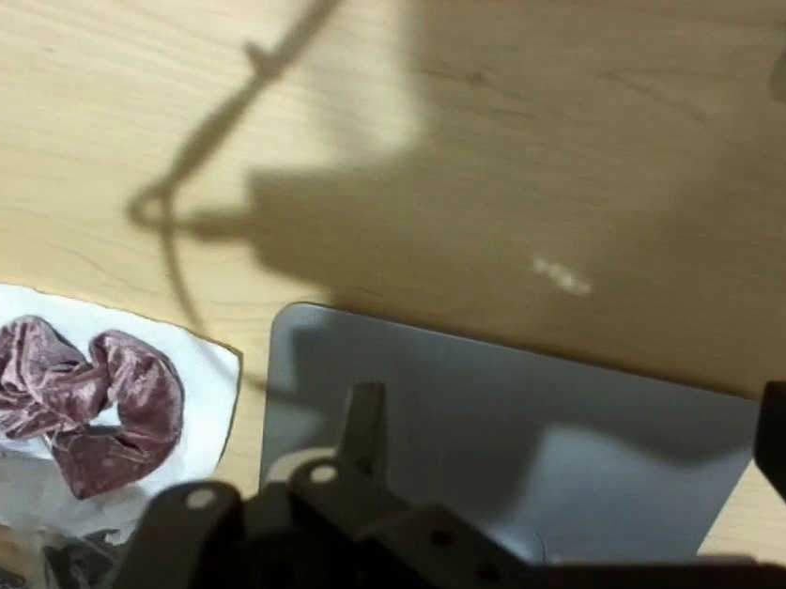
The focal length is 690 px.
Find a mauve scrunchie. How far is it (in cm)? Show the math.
Pixel: (49, 388)
Opposite edges: (7, 325), (161, 462)
Size in pixels = sqrt((161 - 7)^2 + (462 - 325)^2) = 206 px
Actual size ≈ 10.0 cm
Distance = focal length * actual size / size in pixels = 690 * 10.0 / 206 = 33.5 cm
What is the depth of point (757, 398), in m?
0.332
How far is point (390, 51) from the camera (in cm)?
26.2
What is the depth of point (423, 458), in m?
0.363
